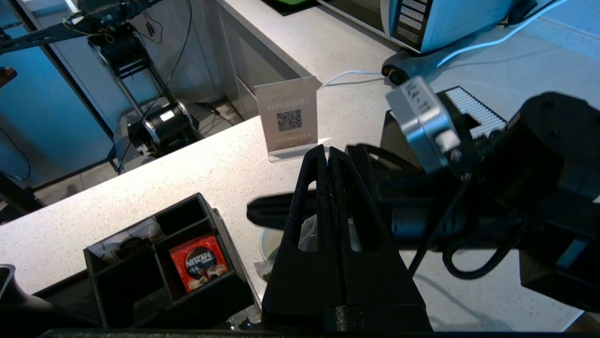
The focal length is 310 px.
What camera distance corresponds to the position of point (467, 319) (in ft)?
1.318

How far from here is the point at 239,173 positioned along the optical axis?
57.4 cm

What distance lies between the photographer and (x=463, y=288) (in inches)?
16.80

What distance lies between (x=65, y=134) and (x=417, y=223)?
167.9 cm

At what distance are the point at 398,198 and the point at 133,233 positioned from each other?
34.9 cm

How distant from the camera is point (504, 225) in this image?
203mm

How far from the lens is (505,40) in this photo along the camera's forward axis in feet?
2.786

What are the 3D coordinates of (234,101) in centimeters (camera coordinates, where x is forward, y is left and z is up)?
(162.7, 35.1, 38.2)

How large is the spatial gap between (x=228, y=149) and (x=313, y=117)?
0.185m

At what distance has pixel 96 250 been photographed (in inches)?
15.34

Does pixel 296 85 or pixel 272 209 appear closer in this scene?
pixel 272 209

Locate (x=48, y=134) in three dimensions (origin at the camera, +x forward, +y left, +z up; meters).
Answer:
(1.359, 1.130, 0.173)

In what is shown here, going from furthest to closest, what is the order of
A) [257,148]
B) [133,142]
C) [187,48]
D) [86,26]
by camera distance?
[187,48] → [133,142] → [86,26] → [257,148]

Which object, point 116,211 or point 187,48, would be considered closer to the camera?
point 116,211

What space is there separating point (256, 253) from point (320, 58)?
56.2 cm

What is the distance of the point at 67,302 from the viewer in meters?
0.428

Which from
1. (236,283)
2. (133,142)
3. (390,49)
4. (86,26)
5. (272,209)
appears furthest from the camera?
(133,142)

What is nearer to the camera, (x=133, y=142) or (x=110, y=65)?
(x=110, y=65)

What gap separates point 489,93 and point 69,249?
89.0cm

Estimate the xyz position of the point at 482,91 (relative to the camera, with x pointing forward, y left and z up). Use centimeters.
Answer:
(70.7, -42.1, 19.0)

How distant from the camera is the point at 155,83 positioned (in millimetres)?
1296

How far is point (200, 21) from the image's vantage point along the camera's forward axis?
1433 mm

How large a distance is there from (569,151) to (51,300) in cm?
59.2
